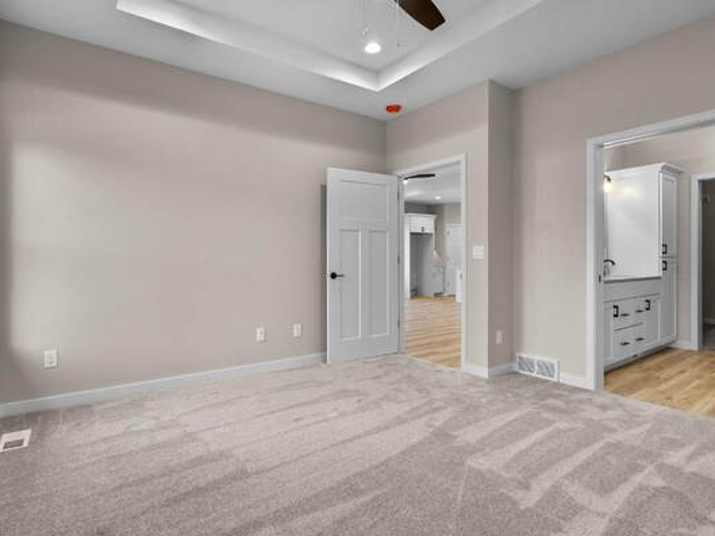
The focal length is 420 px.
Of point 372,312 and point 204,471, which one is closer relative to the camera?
point 204,471

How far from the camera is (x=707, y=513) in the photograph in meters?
1.80

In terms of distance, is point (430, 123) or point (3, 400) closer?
point (3, 400)

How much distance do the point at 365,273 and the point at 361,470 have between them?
8.36 ft

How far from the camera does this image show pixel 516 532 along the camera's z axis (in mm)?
1662

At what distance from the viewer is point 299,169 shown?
419 cm

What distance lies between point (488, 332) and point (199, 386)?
256cm

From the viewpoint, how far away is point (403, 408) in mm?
3005

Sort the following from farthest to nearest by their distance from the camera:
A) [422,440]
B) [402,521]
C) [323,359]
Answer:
[323,359] > [422,440] > [402,521]

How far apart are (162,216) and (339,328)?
6.49ft

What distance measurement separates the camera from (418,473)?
6.91 feet

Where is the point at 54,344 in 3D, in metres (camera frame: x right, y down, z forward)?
(-2.16, 0.55, 2.93)

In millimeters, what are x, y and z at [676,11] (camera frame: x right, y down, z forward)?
(2075, -1675, 2811)

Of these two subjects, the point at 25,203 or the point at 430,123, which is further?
the point at 430,123

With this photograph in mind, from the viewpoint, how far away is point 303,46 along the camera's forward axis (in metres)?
3.50

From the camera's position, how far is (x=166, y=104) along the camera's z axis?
3.42m

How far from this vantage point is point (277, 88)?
3.93 m

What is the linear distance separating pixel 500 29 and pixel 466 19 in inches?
11.7

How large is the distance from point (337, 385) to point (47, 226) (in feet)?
8.12

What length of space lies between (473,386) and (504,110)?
252 cm

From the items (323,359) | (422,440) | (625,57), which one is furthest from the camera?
(323,359)

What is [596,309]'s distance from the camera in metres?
3.48

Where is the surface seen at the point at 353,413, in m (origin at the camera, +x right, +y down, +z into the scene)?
(-0.03, 1.00, 2.90)
